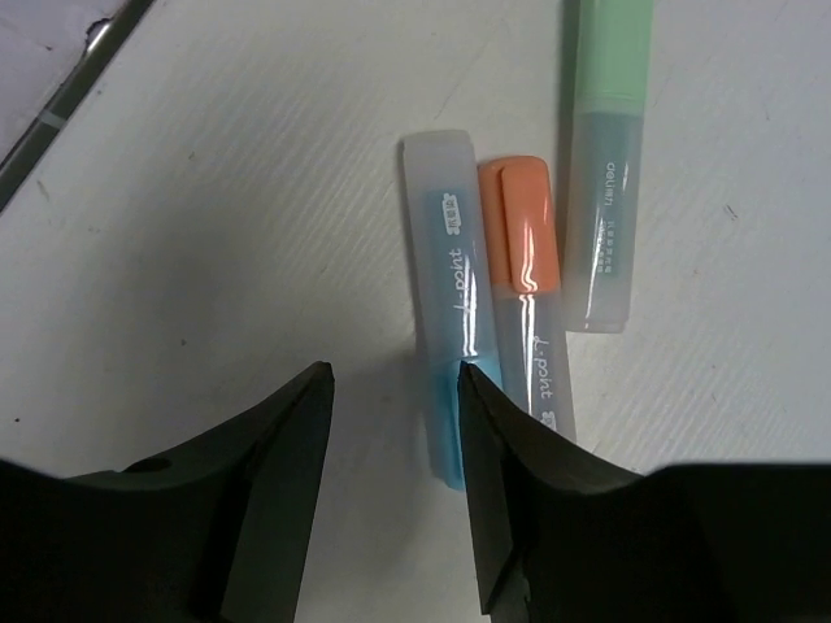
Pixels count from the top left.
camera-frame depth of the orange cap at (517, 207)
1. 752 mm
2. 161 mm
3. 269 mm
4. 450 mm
2
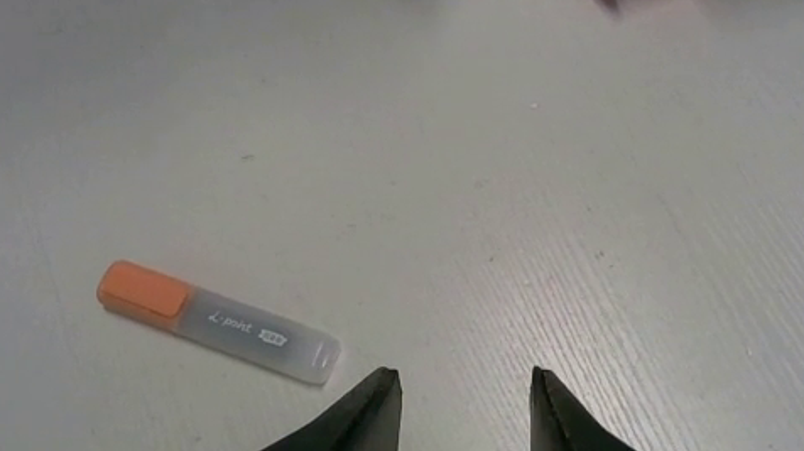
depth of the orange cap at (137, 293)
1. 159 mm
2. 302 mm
2
